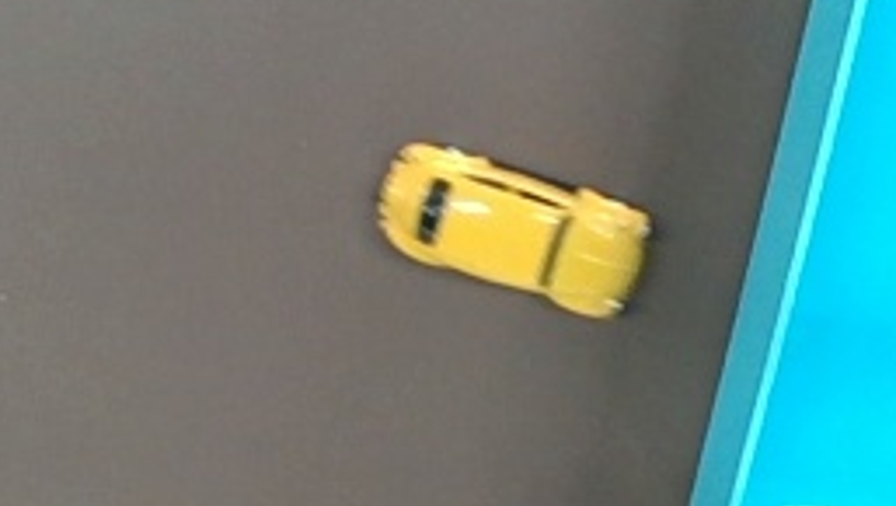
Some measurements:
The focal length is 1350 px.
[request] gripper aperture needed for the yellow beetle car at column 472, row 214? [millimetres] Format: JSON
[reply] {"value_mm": 43}
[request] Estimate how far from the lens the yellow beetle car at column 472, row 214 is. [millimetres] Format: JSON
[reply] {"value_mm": 527}
